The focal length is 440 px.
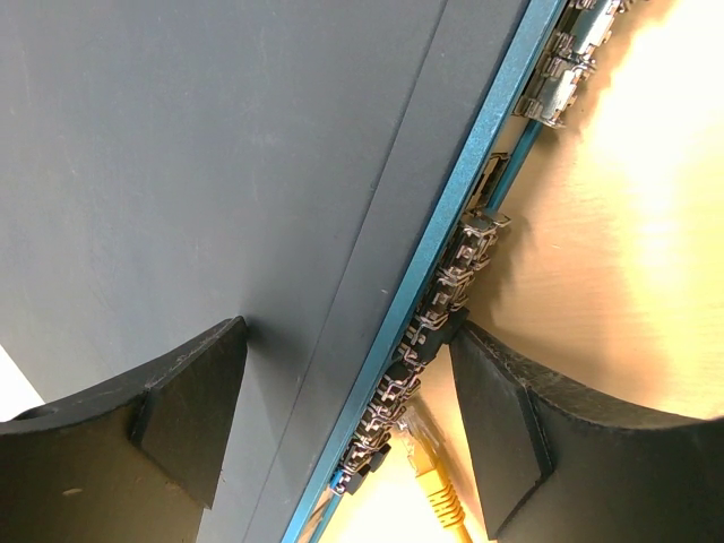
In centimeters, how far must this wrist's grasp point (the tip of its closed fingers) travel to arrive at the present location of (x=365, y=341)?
3.0

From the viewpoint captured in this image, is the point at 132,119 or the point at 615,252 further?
the point at 132,119

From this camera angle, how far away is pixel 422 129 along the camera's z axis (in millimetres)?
97

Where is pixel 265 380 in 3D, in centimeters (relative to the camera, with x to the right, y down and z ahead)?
(-3.4, 3.5, 15.1)

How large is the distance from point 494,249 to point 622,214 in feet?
0.120

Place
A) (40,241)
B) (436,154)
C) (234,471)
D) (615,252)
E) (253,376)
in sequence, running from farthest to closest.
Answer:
(40,241) → (234,471) → (253,376) → (615,252) → (436,154)

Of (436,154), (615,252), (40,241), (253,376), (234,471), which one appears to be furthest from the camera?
(40,241)

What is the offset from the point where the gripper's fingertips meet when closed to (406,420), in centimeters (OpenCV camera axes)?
(2.2, 3.8, 2.0)

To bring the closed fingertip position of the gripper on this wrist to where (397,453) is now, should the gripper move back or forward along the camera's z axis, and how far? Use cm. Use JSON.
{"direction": "forward", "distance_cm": 3.5}

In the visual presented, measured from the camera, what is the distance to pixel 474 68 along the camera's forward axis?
0.288 ft

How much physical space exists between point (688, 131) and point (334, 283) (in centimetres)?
9.6

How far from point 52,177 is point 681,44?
244 mm

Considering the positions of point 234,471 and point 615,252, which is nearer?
point 615,252

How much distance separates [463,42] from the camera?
88mm

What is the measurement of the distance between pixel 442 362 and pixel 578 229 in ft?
0.216

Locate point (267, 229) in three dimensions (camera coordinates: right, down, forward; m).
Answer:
(-0.029, -0.015, 0.133)

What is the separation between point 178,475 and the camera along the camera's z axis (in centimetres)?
9.7

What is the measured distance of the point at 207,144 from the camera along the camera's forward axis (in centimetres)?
13.8

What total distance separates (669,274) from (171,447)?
12.9 centimetres

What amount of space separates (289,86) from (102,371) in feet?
0.630

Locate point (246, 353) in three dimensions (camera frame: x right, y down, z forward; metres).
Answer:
(-0.041, 0.026, 0.150)

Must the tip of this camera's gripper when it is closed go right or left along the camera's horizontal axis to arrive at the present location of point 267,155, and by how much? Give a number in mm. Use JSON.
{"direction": "left", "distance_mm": 22}

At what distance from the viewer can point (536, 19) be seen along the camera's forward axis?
8.0 centimetres

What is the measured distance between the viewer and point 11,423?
0.066m

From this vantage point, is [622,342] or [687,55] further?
[622,342]

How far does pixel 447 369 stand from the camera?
0.161 metres

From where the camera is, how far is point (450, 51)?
89 mm
